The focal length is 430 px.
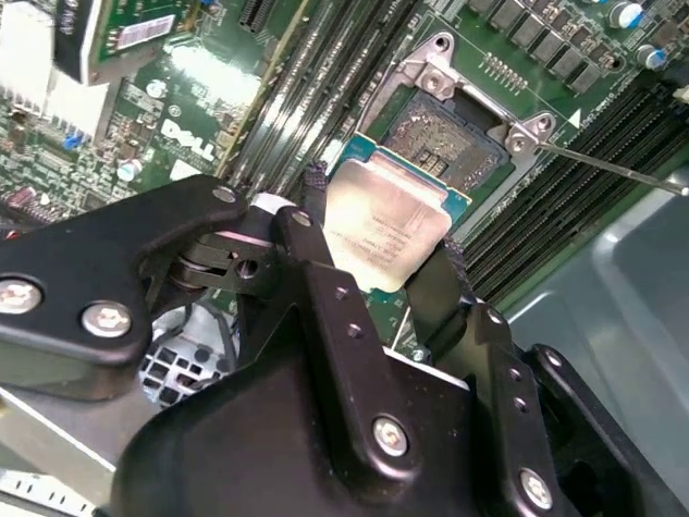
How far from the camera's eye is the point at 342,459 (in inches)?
2.34

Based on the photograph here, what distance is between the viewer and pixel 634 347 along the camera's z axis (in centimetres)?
17.0

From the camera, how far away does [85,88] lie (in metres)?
0.185

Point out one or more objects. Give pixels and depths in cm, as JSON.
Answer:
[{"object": "cpu", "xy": [385, 220], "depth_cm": 14.4}, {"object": "thin metal locking lever", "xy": [590, 160], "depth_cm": 15.4}]

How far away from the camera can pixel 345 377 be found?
6.7 centimetres

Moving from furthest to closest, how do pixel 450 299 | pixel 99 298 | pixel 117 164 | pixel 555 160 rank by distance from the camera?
pixel 117 164 > pixel 555 160 > pixel 450 299 > pixel 99 298

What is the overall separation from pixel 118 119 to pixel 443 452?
0.663 feet

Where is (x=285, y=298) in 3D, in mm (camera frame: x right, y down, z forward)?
(-13, 9, 92)

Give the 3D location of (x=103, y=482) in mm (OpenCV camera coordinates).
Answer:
(-32, 30, 57)

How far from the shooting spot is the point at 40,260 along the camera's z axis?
0.207 ft

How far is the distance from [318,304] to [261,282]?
0.105ft

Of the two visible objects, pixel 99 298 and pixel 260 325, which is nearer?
pixel 99 298

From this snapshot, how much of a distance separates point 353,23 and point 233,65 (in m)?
0.054

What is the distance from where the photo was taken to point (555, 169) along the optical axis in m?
0.193

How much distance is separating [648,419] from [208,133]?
8.34 inches

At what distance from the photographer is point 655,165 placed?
18.8 centimetres

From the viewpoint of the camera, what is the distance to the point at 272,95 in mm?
185

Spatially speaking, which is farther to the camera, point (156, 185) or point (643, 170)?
point (156, 185)
